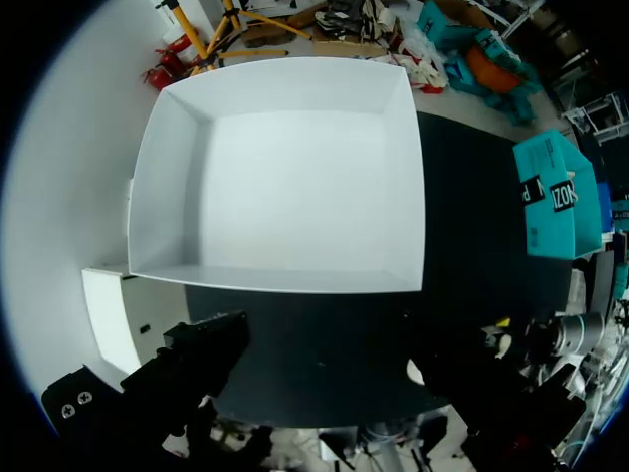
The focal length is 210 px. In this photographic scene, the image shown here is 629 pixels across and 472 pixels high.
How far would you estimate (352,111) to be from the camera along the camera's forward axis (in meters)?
0.34

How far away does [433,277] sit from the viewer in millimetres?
337

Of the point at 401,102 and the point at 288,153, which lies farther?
the point at 288,153

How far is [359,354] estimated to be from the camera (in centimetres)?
33.8

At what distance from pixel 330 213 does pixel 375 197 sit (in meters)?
0.08

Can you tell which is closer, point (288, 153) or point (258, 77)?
point (258, 77)

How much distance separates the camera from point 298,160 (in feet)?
1.13

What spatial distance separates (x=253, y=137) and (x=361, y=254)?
284mm

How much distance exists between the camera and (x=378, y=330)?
1.109 ft

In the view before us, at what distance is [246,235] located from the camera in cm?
34.8

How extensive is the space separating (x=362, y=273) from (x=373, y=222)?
0.284 feet

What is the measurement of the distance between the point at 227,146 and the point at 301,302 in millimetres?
315

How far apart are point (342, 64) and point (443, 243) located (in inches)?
13.37

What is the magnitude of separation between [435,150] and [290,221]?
307mm

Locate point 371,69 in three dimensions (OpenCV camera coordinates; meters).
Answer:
(0.075, -0.233, 0.221)

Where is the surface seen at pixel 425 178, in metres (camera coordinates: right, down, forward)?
(0.201, -0.107, 0.340)

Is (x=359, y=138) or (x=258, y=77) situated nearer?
(x=258, y=77)

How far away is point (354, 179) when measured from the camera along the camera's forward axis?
343 millimetres

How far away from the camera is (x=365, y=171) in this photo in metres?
0.34

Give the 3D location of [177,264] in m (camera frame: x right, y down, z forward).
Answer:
(-0.257, 0.051, 0.334)

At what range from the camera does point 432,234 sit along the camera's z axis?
338mm
